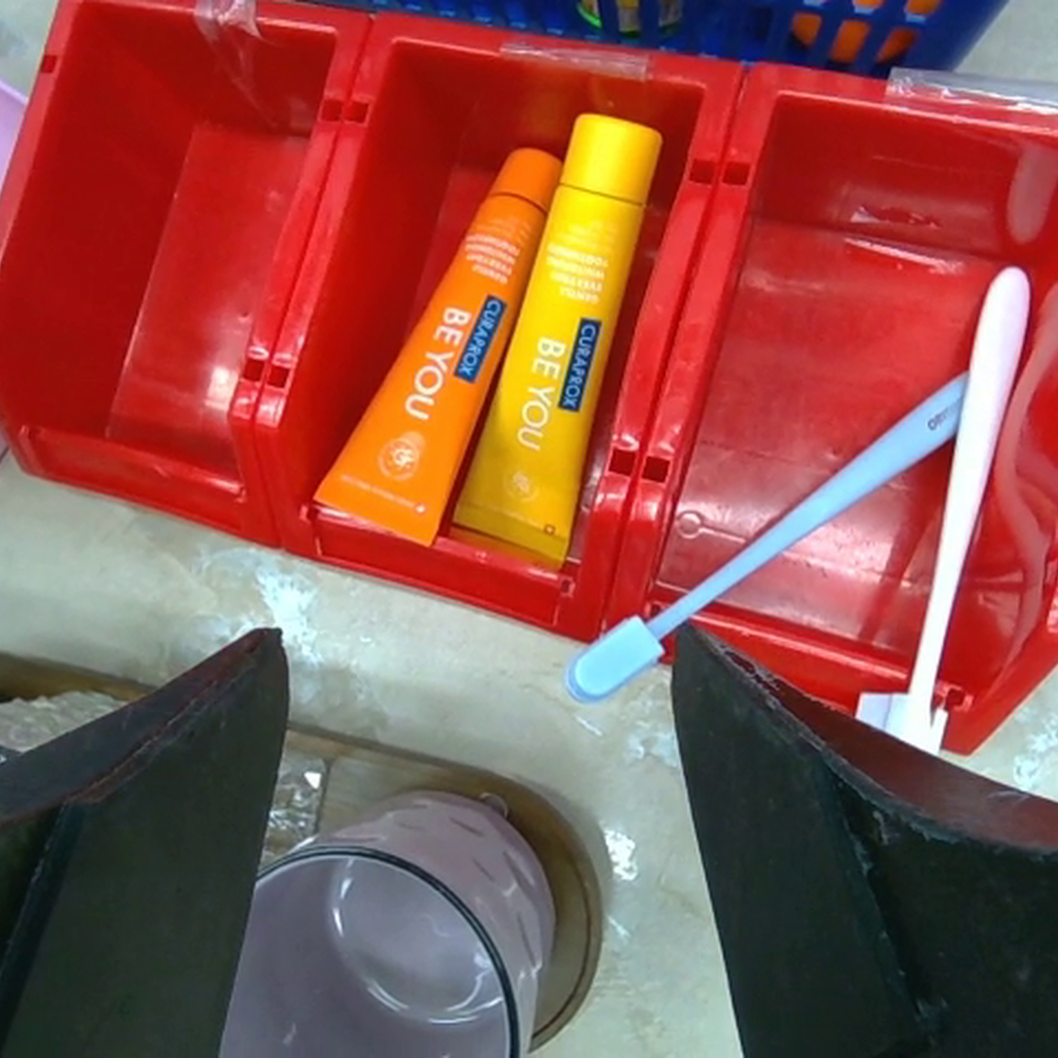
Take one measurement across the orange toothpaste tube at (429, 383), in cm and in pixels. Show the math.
Real span ≈ 14.5 cm
Endpoints: (373, 522), (524, 151)
Apparent span = sqrt((524 - 373)^2 + (522 - 151)^2) = 401 px
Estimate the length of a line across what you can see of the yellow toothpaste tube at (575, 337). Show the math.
Real span ≈ 3.2 cm
Endpoints: (519, 320), (609, 348)
Apparent span = sqrt((609 - 519)^2 + (348 - 320)^2) = 94 px
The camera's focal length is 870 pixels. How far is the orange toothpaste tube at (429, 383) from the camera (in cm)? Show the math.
Depth = focal length * real span / apparent span = 870 * 14.5 / 401 = 31.5 cm
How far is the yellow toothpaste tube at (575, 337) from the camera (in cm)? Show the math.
Depth = focal length * real span / apparent span = 870 * 3.2 / 94 = 29.6 cm
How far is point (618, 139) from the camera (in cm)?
26.5
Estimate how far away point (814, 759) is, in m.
0.087
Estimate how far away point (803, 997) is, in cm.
8.7
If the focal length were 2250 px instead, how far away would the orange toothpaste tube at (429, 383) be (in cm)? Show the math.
Depth = focal length * real span / apparent span = 2250 * 14.5 / 401 = 81.4 cm
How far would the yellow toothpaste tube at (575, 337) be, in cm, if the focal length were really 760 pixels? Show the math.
Depth = focal length * real span / apparent span = 760 * 3.2 / 94 = 25.9 cm
